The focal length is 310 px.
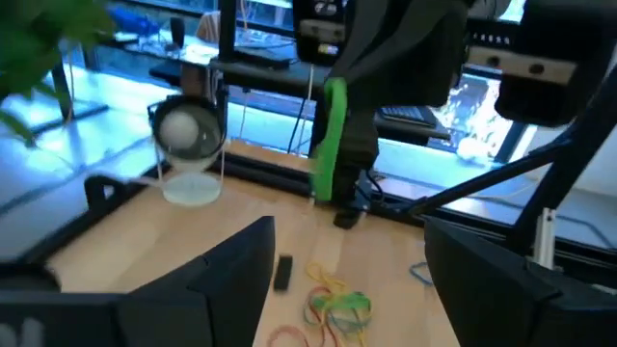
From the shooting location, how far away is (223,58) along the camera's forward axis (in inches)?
38.59

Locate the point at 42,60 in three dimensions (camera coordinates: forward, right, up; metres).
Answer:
(0.166, -0.144, 0.063)

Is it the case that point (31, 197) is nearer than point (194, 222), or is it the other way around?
point (194, 222)

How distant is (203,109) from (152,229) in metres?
0.211

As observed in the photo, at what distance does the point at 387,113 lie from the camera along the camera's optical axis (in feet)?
3.302

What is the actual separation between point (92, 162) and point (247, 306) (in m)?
2.657

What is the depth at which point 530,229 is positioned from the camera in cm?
58.4

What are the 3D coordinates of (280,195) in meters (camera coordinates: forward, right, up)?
(0.648, -0.065, -0.038)

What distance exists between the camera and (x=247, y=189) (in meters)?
0.644

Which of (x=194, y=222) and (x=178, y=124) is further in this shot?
(x=194, y=222)

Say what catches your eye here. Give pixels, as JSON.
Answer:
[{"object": "band", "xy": [328, 153]}]

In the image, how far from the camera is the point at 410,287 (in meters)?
0.488

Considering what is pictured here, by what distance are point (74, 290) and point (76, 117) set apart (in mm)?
3064

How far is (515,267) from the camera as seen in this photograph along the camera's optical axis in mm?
69

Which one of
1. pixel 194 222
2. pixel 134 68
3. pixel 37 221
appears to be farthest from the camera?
pixel 134 68

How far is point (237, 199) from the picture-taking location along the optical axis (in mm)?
612

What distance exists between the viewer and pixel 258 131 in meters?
2.851

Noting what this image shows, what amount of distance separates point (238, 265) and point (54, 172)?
259.6 cm
